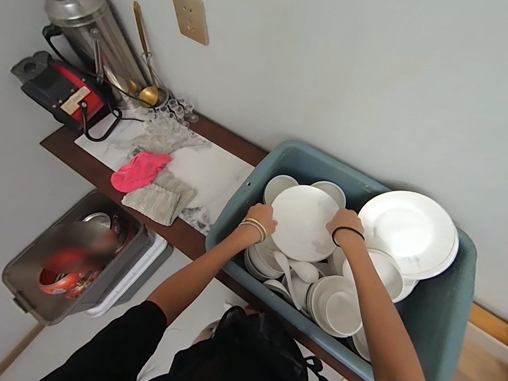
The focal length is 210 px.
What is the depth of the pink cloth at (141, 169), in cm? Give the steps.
Opposite edges: (118, 191), (164, 154)
Physical size ≈ 18.5 cm
Size in pixels = √((164 − 118)² + (191 − 154)²) = 59 px
Distance from the camera = focal length × physical size ÷ size in pixels = 210 × 18.5 ÷ 59 = 65.8 cm
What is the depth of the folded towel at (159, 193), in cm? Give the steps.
Opposite edges: (167, 168), (132, 209)
Physical size ≈ 16.3 cm
Size in pixels = √((167 − 132)² + (209 − 168)²) = 54 px
Distance from the camera = focal length × physical size ÷ size in pixels = 210 × 16.3 ÷ 54 = 63.4 cm
